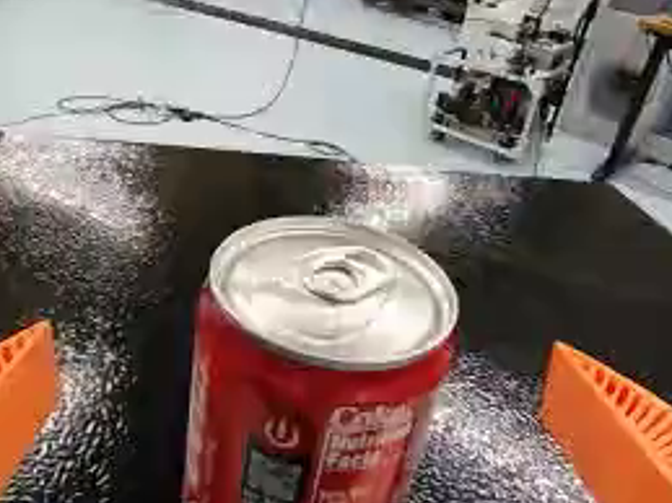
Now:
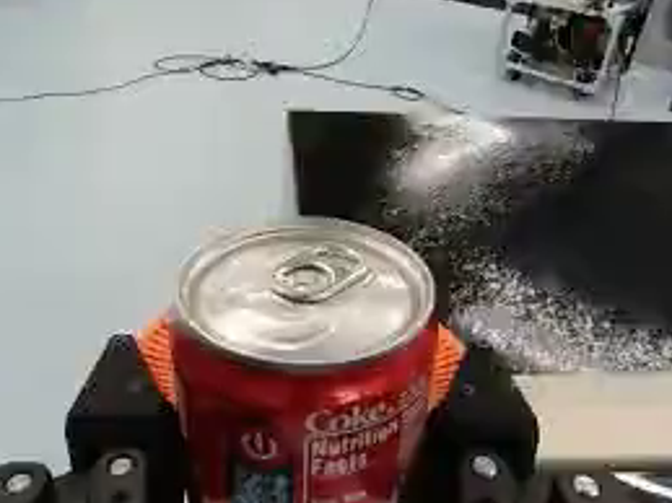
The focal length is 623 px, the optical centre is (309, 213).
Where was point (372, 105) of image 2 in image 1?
[294, 152]
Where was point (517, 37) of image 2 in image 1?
[441, 99]
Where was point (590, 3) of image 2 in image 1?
[512, 68]
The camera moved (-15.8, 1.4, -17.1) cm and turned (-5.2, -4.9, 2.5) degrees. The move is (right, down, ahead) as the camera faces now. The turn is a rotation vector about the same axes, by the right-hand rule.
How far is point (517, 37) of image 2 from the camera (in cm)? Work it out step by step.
In image 1: (441, 99)
Lens distortion: small
With the camera's turn undone = (441, 99) rotated by (5.2, 4.9, -2.5) degrees = (495, 29)
Parallax in x = 495 - 517 = -22 px
Pixels from centre = 495 - 309 = 186 px
Depth = (focal length * move right - pixels from centre * move ahead) / parallax = (623 * (-15.8) - 186 * (-17.1)) / (-22) = (-9843.4 - (-3180.6)) / (-22) = -6662.8 / (-22) = 302.9 cm
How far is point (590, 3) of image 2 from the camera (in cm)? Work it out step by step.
In image 1: (512, 68)
Lens distortion: small
With the camera's turn undone = (512, 68) rotated by (5.2, 4.9, -2.5) degrees = (571, -9)
Parallax in x = 571 - 590 = -19 px
Pixels from centre = 571 - 309 = 262 px
Depth = (focal length * move right - pixels from centre * move ahead) / parallax = (623 * (-15.8) - 262 * (-17.1)) / (-19) = (-9843.4 - (-4480.2)) / (-19) = -5363.2 / (-19) = 282.3 cm
